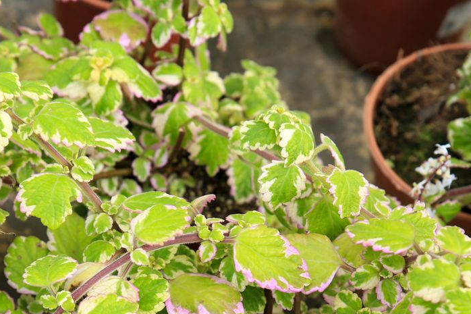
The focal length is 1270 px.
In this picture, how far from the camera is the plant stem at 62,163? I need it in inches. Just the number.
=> 25.8
